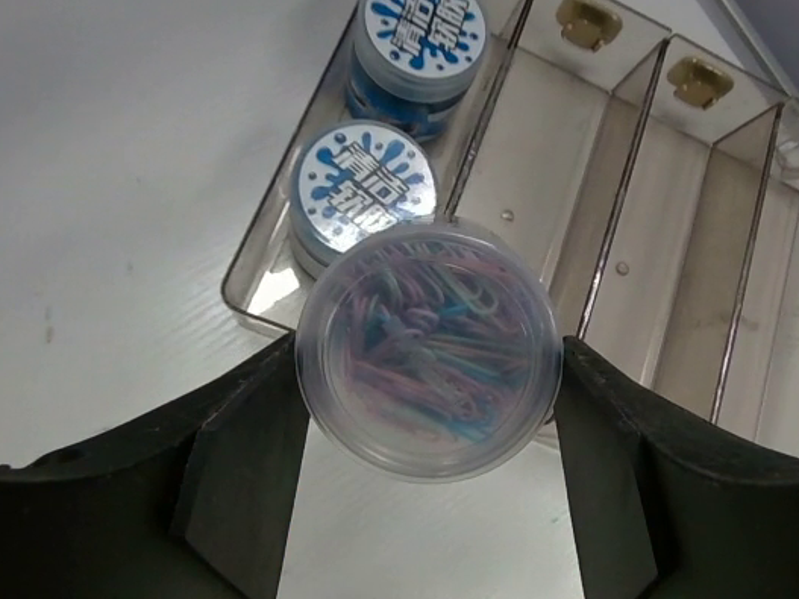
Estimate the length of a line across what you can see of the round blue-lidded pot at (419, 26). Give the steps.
Physical span ≈ 5.9 cm
Opposite edges: (355, 28), (477, 72)
Span in the image = √((477 - 355)² + (72 - 28)²) = 130 px
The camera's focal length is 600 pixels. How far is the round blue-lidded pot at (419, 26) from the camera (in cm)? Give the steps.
Distance from the camera = focal length × physical span / span in the image = 600 × 5.9 / 130 = 27.2 cm
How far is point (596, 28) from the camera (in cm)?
33.9
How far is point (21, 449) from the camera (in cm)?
26.1
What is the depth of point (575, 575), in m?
0.316
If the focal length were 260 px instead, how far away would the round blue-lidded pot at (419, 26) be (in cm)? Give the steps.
Distance from the camera = focal length × physical span / span in the image = 260 × 5.9 / 130 = 11.8 cm
